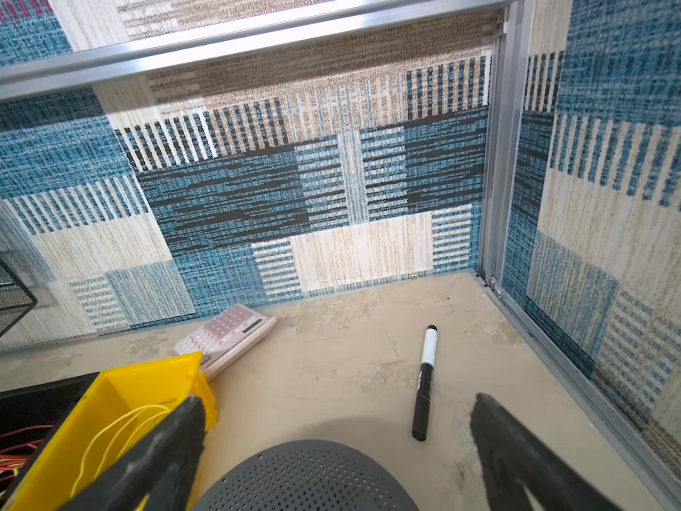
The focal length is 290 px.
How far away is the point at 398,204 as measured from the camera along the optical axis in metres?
0.495

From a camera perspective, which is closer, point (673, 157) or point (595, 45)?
point (673, 157)

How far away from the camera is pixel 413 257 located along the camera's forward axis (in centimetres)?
54.1

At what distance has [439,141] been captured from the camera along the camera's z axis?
0.452 metres

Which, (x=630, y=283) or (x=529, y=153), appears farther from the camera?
(x=529, y=153)

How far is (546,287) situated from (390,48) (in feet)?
1.264

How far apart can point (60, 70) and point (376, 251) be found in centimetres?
48.5

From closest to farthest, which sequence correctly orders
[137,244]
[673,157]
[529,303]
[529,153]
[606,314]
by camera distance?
[673,157] < [606,314] < [529,153] < [529,303] < [137,244]

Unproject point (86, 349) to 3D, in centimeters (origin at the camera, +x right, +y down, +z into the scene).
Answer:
(-45.0, 15.6, 50.6)

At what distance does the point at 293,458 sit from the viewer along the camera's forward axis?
0.798ft

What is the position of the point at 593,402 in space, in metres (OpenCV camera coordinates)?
(0.301, 0.164, 0.347)

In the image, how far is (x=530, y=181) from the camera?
0.412 m

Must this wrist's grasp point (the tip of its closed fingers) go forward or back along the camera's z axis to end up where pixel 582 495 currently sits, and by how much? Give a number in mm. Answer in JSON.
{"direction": "back", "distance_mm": 35}

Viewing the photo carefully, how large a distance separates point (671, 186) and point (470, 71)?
0.272m

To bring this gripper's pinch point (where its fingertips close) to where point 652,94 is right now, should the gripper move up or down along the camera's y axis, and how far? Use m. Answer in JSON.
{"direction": "up", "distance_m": 0.176}

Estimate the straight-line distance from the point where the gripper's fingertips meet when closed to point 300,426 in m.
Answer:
0.275

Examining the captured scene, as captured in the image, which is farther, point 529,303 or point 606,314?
point 529,303

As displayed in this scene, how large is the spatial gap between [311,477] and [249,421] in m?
0.144

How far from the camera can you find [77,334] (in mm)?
559

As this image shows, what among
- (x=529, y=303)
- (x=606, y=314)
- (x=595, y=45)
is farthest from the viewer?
(x=529, y=303)

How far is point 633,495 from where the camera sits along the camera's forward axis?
23.7 centimetres

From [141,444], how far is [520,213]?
0.512m

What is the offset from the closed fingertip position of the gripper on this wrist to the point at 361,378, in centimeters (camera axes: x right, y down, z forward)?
(2.8, 9.7, 27.5)

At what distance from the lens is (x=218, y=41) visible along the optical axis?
33.5 cm

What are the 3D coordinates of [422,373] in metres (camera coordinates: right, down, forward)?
(0.098, 0.132, 0.347)

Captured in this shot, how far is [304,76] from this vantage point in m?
0.400

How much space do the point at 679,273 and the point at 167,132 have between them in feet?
1.972
